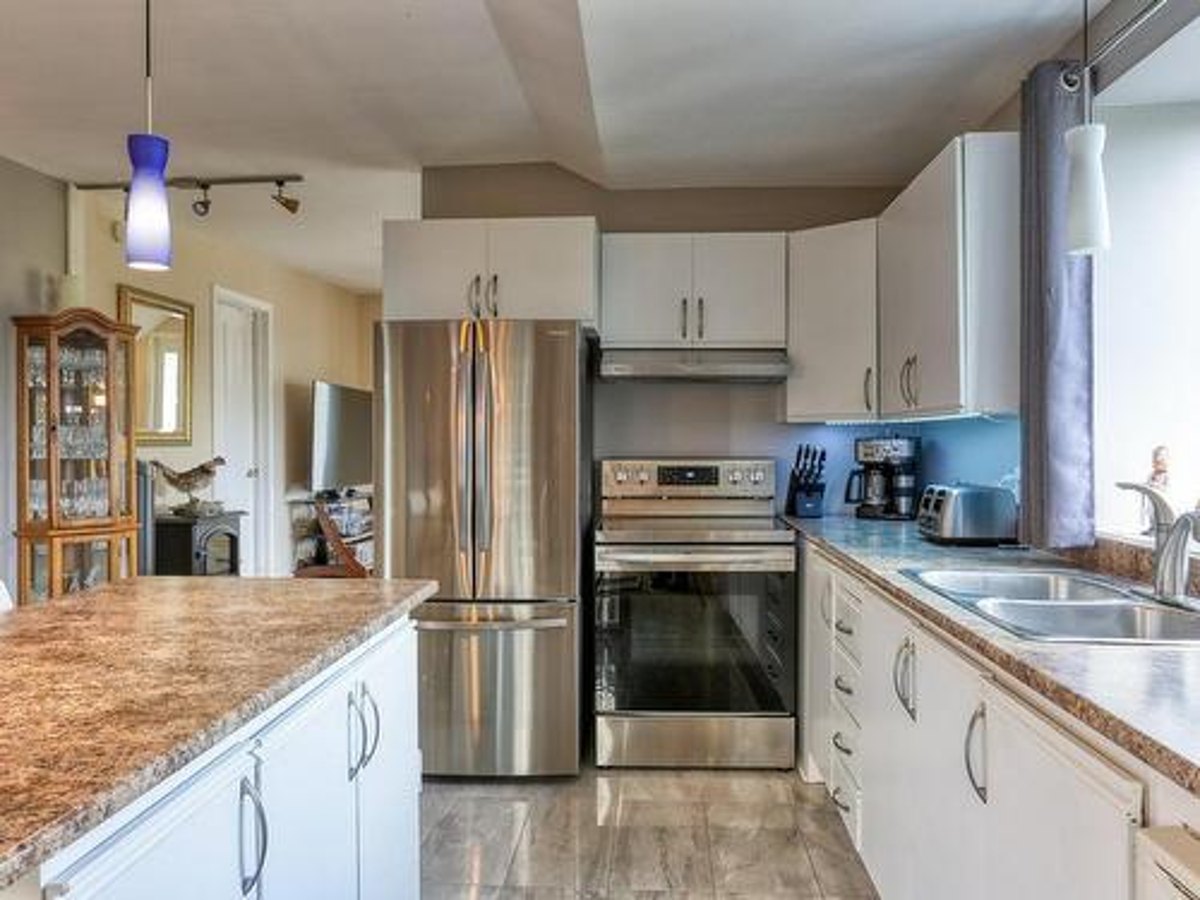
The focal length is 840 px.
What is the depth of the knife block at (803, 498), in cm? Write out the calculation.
Opposite edges: (786, 501), (823, 501)
True span ≈ 15.2 cm
Apparent span = 823 − 786 = 37 px
Distance = focal length × true span ÷ apparent span = 840 × 15.2 ÷ 37 = 345.1 cm
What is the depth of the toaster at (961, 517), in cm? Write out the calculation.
Opposite edges: (917, 514), (1018, 514)
True span ≈ 29.9 cm
Apparent span = 1018 − 917 = 101 px
Distance = focal length × true span ÷ apparent span = 840 × 29.9 ÷ 101 = 248.7 cm
